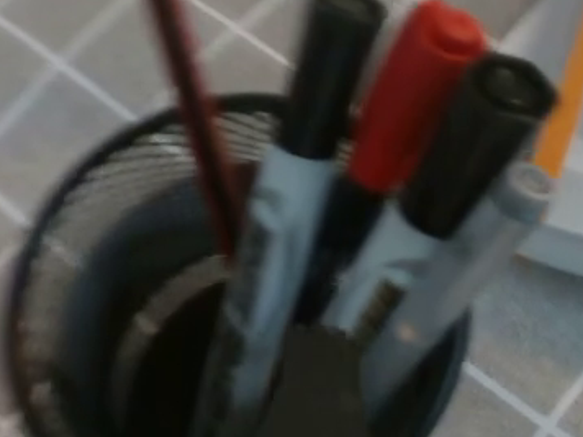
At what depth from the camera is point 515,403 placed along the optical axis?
276 millimetres

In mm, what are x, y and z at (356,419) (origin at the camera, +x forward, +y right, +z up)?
(97, 6, -19)

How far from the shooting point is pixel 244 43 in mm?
334

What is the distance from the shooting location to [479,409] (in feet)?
0.91

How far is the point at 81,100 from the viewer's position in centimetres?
32.8

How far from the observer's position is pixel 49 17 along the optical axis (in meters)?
0.34

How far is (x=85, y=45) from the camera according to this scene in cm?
33.8

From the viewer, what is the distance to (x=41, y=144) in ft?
1.05

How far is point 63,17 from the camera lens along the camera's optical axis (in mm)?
344

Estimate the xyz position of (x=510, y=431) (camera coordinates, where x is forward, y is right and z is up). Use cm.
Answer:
(27.3, 5.8, -5.7)

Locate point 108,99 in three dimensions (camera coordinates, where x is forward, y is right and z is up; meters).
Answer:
(0.328, -0.061, 0.040)

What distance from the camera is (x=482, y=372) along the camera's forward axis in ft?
0.92
